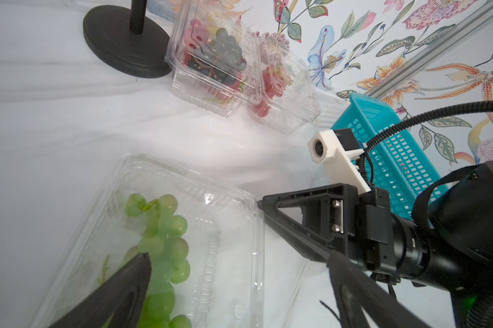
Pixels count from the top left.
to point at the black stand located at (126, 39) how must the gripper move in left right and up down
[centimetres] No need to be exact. left: 15 centimeters / up: 11 centimeters
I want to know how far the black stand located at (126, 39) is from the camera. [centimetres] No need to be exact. about 24 centimeters
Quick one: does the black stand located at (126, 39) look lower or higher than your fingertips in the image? higher
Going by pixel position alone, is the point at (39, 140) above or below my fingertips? above
